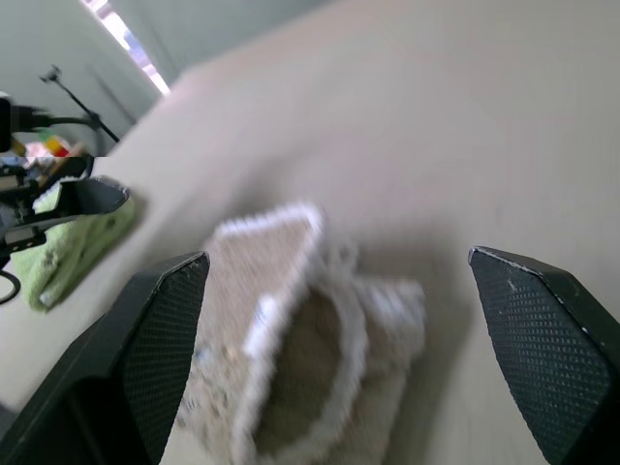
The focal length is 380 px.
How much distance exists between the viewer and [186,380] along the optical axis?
8.4 centimetres

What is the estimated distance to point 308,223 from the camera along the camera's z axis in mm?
188

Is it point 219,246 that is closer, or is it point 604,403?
point 604,403

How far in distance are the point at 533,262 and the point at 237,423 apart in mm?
107

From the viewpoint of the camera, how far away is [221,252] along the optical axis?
0.743 ft

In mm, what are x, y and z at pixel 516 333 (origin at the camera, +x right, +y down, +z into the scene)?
(45, 22, 80)

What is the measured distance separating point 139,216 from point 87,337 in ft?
1.524

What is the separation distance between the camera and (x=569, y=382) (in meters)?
0.065

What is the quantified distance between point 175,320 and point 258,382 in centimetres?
6.9

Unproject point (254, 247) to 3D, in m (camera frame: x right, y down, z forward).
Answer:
(-0.028, 0.008, 0.211)

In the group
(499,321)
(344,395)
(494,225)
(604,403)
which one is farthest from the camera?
(494,225)

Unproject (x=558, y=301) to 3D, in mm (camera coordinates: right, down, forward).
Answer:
(46, 13, 68)

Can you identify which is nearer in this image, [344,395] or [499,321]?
[499,321]

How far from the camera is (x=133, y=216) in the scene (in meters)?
0.478

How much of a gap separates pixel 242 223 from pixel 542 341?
17.8cm

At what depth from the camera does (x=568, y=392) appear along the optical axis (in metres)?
0.065

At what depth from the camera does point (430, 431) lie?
15.3 centimetres

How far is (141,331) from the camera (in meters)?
0.064

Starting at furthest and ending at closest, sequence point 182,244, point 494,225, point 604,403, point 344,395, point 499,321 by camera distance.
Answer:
1. point 182,244
2. point 494,225
3. point 344,395
4. point 499,321
5. point 604,403

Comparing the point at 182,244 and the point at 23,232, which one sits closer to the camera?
the point at 23,232

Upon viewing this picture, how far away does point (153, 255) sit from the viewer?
1.317ft

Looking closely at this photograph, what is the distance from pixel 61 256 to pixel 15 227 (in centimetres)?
19.3
